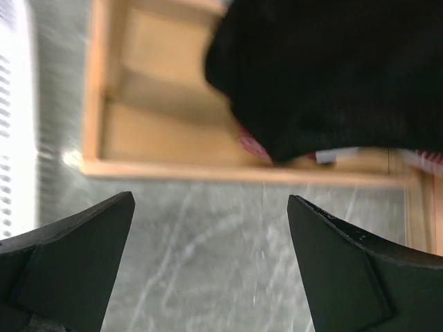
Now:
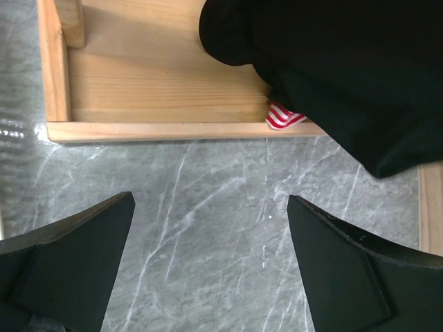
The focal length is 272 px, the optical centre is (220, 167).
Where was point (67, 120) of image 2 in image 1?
[96, 156]
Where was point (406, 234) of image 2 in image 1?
hidden
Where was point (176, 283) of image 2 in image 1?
[171, 310]
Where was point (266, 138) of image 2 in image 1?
[262, 182]
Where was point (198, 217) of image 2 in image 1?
[197, 250]
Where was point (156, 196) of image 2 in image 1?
[160, 227]
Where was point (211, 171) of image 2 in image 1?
[212, 209]
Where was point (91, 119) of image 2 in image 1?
[115, 157]
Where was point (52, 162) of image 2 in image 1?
[77, 192]
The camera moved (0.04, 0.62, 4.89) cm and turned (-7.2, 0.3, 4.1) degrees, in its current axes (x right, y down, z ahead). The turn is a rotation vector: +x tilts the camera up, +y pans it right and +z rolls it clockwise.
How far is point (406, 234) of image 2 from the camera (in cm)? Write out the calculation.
Same point in image 1: hidden, so can't triangulate
Estimated depth ≈ 52.2 cm
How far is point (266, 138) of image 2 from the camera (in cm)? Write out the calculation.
Same point in image 1: (262, 182)
Lens distortion: small
Without the rotation = (262, 182) rotated by (7.2, -0.3, -4.1) degrees = (260, 145)
Parallax in y = 145 − 138 = 7 px, too small to triangulate
Estimated depth ≈ 38.3 cm
